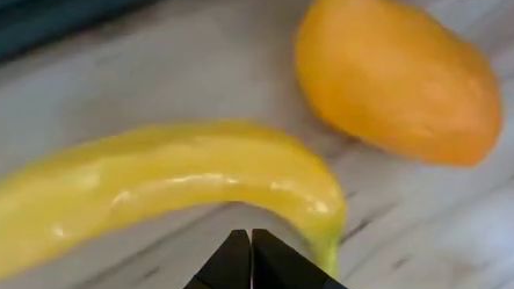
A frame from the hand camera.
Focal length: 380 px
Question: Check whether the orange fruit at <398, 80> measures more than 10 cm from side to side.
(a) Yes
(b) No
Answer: (b) No

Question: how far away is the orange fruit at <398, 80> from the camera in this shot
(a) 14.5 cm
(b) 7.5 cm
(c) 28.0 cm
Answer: (a) 14.5 cm

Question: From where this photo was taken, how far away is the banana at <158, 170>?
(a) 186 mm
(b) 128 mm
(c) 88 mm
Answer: (b) 128 mm

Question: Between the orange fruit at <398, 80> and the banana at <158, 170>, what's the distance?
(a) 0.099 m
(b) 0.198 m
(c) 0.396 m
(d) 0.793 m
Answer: (a) 0.099 m

